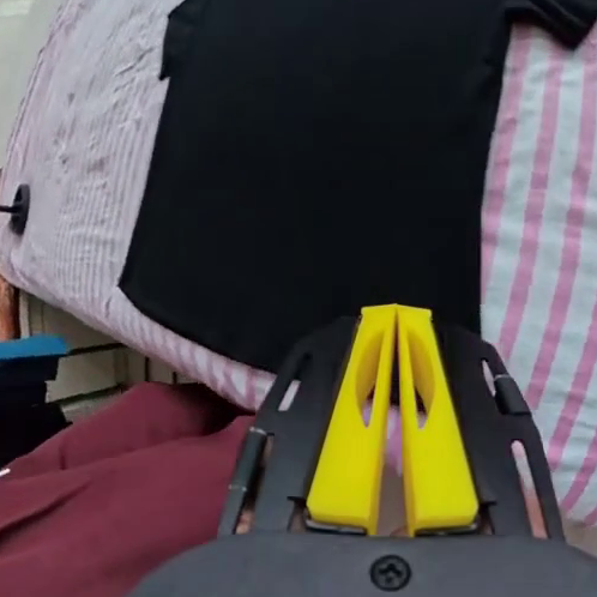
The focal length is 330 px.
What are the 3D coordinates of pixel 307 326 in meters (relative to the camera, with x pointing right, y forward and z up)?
(0.010, 0.387, -0.032)

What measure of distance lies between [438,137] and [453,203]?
0.078 meters

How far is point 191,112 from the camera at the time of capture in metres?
0.547

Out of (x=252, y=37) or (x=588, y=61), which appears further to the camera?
(x=252, y=37)

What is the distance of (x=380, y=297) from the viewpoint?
1.111 ft

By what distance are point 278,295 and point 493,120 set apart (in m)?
0.322

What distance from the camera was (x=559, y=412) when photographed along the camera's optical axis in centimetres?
24.7

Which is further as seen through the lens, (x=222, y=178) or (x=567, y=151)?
(x=222, y=178)

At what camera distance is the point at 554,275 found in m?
0.255

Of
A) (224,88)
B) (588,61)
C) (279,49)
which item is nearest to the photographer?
(588,61)

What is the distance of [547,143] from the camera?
10.08 inches

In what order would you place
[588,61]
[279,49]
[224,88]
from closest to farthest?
[588,61] → [279,49] → [224,88]

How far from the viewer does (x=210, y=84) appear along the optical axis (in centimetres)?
52.3

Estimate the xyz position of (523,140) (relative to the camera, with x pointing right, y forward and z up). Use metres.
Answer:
(0.221, 0.271, 0.170)

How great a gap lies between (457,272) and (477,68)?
237 mm

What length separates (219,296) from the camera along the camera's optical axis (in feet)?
1.592

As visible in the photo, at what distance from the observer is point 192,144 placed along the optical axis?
53.8cm

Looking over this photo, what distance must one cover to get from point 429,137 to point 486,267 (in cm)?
15.6

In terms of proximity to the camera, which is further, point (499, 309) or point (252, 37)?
point (252, 37)

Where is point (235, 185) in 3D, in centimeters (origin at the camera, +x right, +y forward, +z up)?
(-9.5, 47.6, 16.0)

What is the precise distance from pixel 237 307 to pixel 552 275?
385mm

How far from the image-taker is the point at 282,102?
43.4 cm

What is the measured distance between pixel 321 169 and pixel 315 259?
11.1 centimetres
